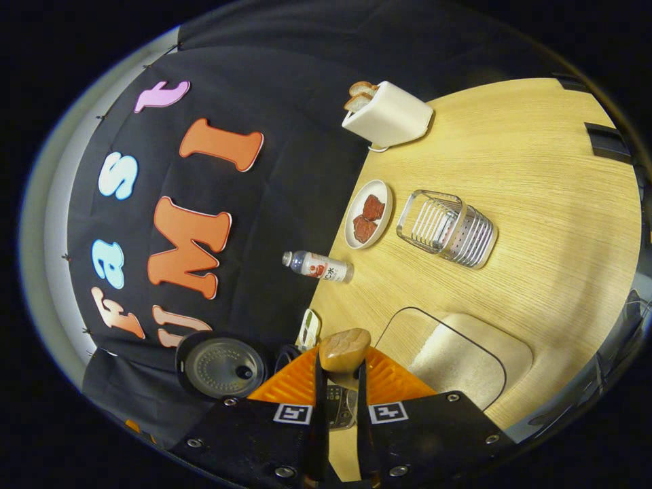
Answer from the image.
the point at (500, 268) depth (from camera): 0.203 meters.
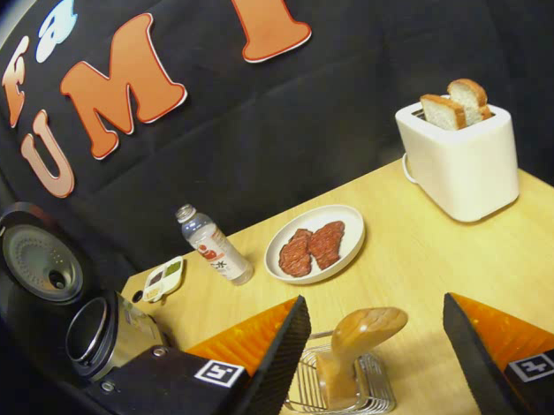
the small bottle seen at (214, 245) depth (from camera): 0.505 meters.
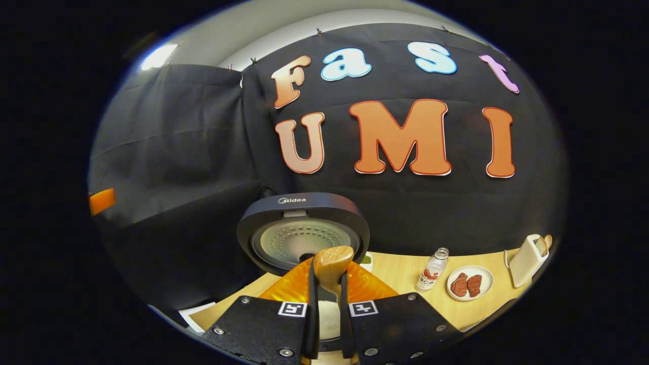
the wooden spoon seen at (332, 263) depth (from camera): 0.106 meters.
